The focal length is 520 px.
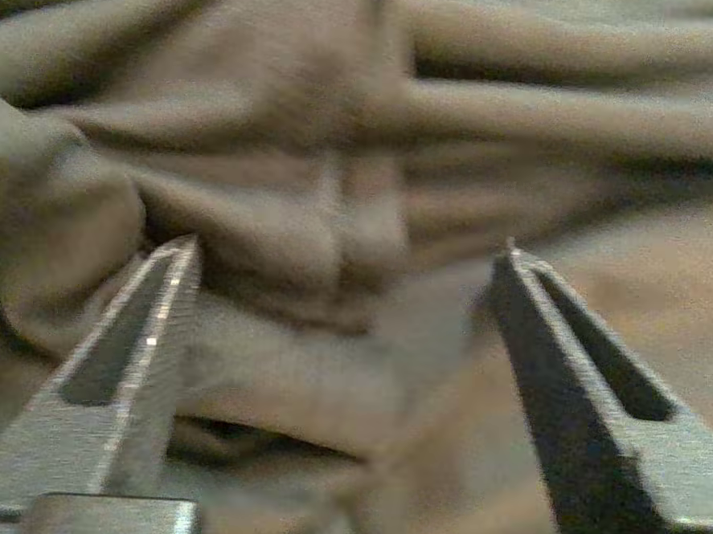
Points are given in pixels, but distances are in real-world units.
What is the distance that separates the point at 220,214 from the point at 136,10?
5.7 centimetres

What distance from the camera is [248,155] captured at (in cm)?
14.1

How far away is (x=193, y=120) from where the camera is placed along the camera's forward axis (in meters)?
0.131

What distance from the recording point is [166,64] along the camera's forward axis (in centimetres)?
13.4

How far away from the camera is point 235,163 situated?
14.1 cm

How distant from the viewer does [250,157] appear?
0.464 feet

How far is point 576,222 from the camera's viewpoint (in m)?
0.162

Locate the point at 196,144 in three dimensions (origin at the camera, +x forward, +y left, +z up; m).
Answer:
(0.137, 0.043, 0.033)

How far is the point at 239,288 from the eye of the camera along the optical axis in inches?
5.39

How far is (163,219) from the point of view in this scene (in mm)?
131

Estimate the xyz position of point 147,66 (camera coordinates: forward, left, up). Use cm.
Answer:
(13.5, 5.6, 5.4)

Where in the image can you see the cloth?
[305,137]
